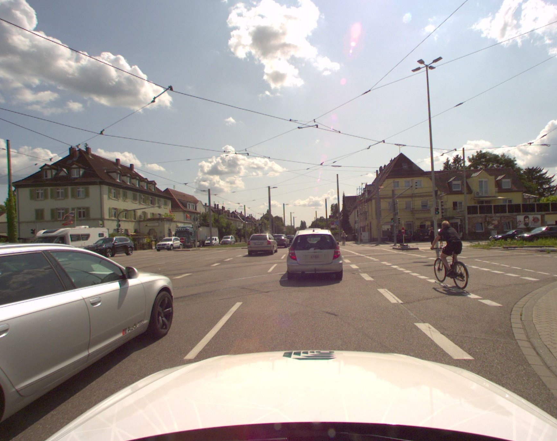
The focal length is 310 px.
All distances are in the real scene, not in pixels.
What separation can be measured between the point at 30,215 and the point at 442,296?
5796 centimetres

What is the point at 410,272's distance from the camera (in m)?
10.7

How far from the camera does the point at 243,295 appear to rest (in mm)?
7557

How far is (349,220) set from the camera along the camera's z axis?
213 ft

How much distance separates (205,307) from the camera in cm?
648

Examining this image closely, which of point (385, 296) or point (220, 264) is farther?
point (220, 264)

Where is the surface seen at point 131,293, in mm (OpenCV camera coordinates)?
(-1788, 888, 4012)

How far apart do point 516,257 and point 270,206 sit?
119ft

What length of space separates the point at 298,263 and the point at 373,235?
36.9m

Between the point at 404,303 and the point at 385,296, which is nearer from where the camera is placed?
the point at 404,303

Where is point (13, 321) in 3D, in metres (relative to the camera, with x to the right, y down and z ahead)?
(-1.96, 0.75, 2.50)

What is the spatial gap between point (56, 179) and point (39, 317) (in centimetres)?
5585

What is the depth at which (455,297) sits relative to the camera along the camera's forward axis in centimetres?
666

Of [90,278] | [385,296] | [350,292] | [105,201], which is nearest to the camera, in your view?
[90,278]

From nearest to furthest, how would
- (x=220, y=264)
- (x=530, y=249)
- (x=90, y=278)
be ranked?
(x=90, y=278)
(x=220, y=264)
(x=530, y=249)

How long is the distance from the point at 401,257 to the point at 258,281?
31.8ft

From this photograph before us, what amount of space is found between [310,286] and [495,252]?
15.4m

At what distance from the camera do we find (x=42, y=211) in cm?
4886

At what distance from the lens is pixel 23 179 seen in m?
49.7

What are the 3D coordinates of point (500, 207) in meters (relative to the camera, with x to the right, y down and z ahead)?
(27.62, -1.55, 36.66)

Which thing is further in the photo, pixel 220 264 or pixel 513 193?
pixel 513 193

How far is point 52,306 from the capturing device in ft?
9.32

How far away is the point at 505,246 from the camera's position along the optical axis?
21.7m
